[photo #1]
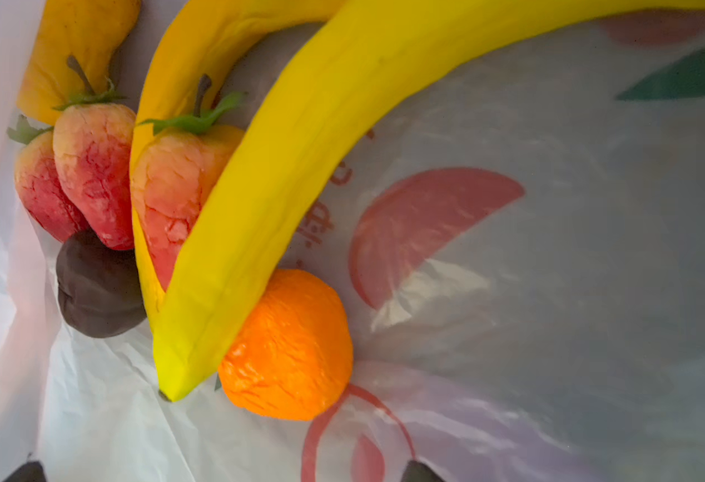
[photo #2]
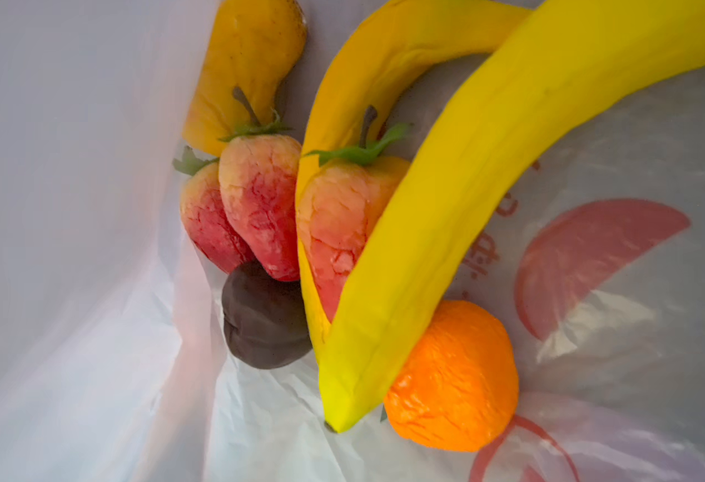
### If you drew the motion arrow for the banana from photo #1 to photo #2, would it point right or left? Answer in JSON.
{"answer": "right"}

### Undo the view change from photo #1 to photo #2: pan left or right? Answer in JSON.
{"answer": "right"}

